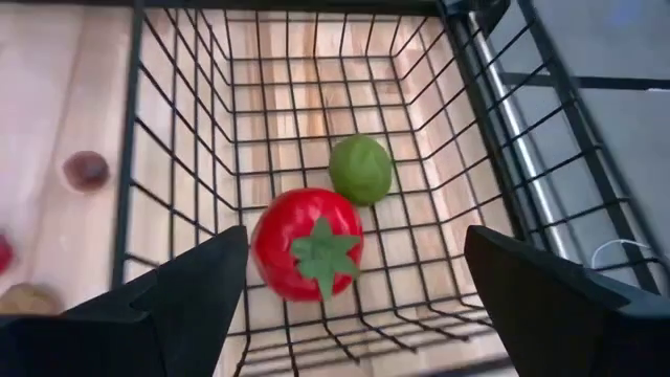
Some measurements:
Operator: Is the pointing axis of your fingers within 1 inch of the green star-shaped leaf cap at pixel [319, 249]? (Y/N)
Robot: N.
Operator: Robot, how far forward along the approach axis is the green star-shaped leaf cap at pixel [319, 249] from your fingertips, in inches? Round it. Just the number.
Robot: 3
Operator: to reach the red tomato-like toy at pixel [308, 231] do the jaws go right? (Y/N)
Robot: N.
